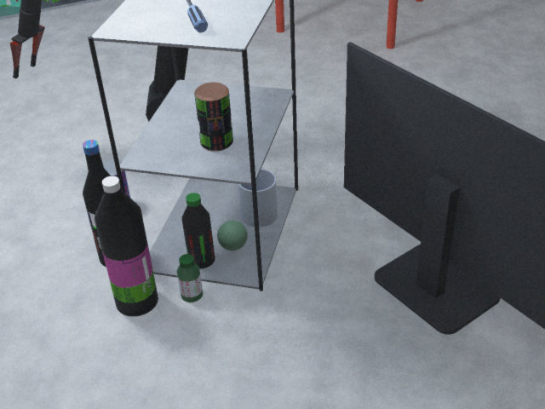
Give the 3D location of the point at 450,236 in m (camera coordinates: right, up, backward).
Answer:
(0.339, -0.061, -1.407)

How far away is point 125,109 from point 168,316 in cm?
83.8

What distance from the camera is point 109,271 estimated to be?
1.444m

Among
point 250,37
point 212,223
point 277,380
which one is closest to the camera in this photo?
point 250,37

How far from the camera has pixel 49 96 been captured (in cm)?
221.4

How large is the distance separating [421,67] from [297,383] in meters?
1.237

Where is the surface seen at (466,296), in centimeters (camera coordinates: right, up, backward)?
(39.1, -18.6, -149.6)

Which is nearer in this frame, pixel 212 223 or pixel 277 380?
pixel 277 380

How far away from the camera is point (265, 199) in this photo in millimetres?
1652

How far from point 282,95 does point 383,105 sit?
0.281 meters

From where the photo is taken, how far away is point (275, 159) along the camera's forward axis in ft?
6.276

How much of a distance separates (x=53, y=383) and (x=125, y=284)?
0.226 metres

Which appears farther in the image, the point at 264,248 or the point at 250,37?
the point at 264,248

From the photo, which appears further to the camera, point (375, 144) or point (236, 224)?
point (236, 224)

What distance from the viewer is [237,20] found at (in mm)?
1291

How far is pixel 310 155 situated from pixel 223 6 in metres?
0.654

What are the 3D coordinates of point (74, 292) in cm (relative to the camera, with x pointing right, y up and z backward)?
(-41.8, -18.6, -156.5)

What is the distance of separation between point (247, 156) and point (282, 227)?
298 millimetres

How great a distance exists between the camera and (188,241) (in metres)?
1.557

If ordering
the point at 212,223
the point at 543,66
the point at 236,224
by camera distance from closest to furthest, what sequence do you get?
the point at 236,224
the point at 212,223
the point at 543,66

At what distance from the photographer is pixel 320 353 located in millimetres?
1411

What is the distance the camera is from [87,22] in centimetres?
260.9

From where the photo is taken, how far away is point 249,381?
4.484ft
